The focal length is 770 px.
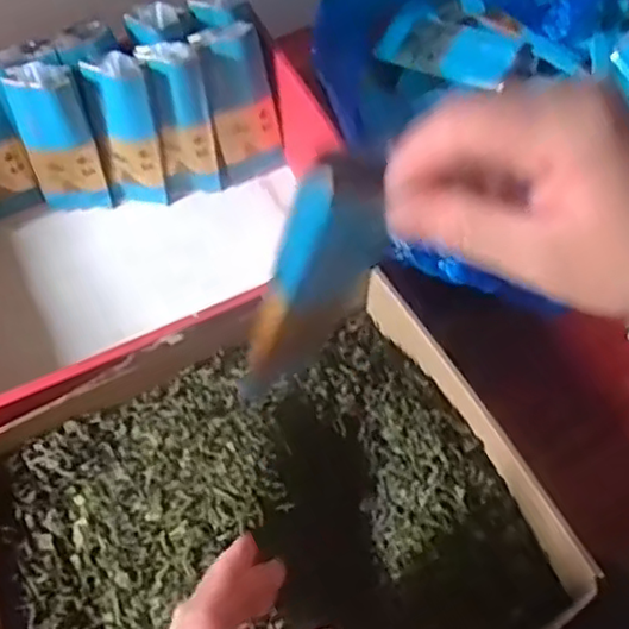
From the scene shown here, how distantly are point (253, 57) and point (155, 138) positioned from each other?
0.105m

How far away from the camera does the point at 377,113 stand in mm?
688

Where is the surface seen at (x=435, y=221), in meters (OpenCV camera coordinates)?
(0.044, -0.033, 0.280)

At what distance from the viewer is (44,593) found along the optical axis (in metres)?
0.458

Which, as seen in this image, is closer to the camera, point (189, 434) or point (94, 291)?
point (189, 434)

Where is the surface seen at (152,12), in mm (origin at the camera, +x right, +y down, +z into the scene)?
(-135, -252, 669)

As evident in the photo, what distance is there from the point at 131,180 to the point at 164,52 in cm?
11.0

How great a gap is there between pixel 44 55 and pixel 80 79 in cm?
3.3

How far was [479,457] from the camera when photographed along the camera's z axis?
0.514 m

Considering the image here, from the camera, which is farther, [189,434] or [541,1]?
[541,1]

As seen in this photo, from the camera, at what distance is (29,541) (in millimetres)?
481

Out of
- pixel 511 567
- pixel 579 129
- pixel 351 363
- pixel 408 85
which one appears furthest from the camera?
pixel 408 85

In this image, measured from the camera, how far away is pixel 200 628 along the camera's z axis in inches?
13.22

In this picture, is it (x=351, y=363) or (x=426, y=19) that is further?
(x=426, y=19)

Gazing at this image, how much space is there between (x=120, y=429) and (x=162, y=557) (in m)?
0.105

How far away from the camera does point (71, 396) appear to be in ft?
1.696

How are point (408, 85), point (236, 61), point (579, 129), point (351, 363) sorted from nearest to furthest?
point (579, 129), point (351, 363), point (236, 61), point (408, 85)

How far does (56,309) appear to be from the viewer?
2.125ft

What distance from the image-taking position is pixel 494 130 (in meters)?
0.257

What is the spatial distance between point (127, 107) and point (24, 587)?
37.2cm

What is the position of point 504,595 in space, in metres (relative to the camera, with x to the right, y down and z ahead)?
(0.122, 0.179, 0.476)

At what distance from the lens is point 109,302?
2.143 ft

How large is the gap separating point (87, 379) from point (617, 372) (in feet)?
1.311
